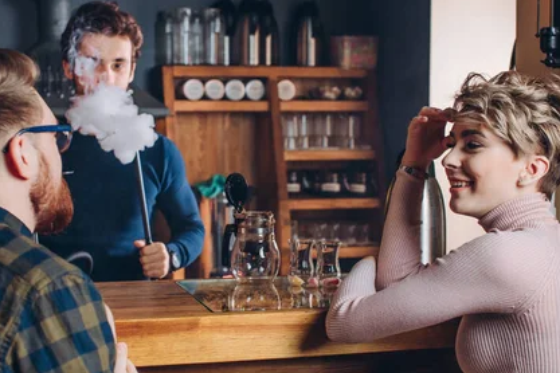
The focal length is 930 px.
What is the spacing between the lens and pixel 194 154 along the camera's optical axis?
5.26 m

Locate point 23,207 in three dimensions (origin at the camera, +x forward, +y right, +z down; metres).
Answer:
(1.39, -0.38, 0.03)

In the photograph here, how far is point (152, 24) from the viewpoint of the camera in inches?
207

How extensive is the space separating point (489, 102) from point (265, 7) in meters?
3.60

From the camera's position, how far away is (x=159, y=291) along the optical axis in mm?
2145

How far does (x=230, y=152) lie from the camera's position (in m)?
5.35

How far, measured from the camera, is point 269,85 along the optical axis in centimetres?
514

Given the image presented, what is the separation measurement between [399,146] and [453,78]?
507 millimetres

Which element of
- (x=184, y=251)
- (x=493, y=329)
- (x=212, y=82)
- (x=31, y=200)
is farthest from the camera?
(x=212, y=82)

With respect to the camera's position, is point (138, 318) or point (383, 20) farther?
point (383, 20)

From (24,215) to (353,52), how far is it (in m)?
4.11

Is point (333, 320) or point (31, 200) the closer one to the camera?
point (31, 200)

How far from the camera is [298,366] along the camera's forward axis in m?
1.94

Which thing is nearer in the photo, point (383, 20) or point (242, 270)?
point (242, 270)

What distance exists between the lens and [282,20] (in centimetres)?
549

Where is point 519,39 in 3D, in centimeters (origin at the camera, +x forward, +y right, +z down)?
(266, 67, -41)

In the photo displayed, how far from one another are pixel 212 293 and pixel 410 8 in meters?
3.29

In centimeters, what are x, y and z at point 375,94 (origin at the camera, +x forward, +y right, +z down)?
(531, 54, -52)

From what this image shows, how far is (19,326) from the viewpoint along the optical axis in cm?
121

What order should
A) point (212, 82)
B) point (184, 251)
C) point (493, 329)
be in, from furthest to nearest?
point (212, 82), point (184, 251), point (493, 329)

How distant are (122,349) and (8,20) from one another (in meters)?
3.95

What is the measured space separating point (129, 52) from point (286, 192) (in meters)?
2.15

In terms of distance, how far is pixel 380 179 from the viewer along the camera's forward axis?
5.26m
